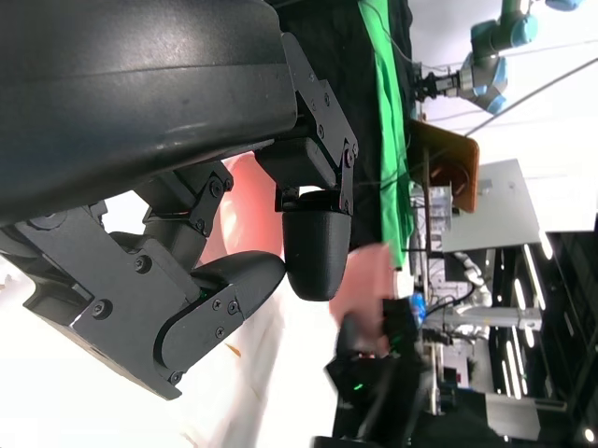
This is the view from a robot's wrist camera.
Q: Estimate the extra distance from the camera to the spot at (530,358) compared with the spot at (507,314).
A: About 4ft.
Q: Distance of the spot at (567,274) from the lens?
A: About 12ft.
Q: By what amount is the spot at (543,135) deeper than the spot at (363,80)?
A: About 4ft.
Q: Tell me the distance between the camera and the spot at (555,225).
A: About 8ft.
Q: Estimate the camera's range to the spot at (406,81).
A: About 4ft.
